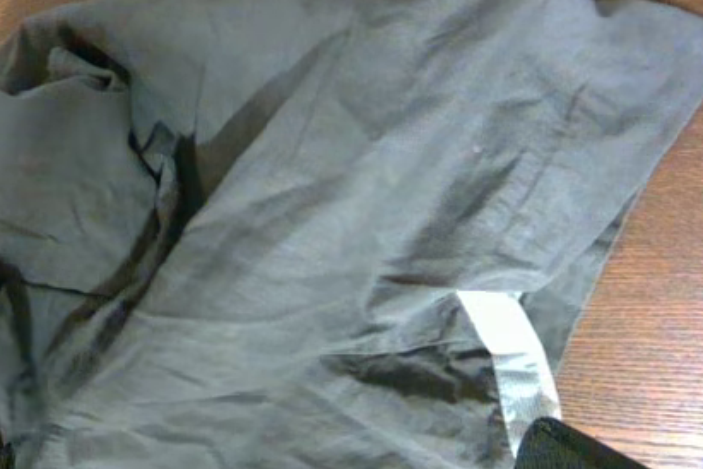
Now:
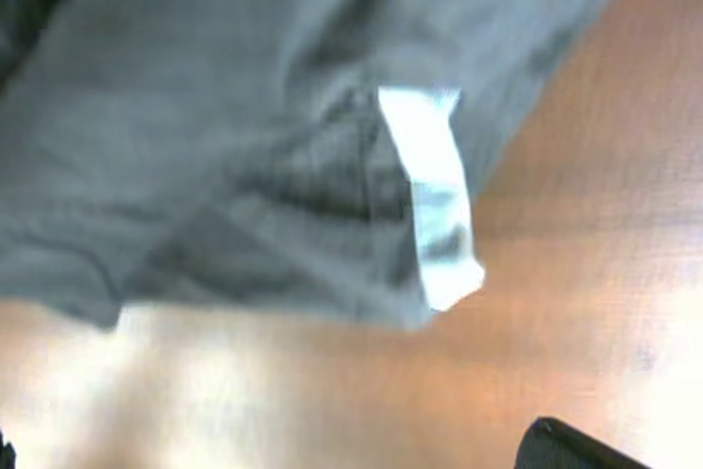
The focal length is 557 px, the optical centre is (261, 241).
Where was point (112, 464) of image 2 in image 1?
out of view
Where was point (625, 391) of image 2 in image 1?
out of view
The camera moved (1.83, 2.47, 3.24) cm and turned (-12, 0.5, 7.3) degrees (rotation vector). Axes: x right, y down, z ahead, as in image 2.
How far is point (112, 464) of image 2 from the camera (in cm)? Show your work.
Match in image 1: out of view, so can't triangulate
Estimated depth ≈ 47.3 cm
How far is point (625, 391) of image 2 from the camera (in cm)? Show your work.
Match in image 1: out of view, so can't triangulate
Estimated depth ≈ 25.7 cm
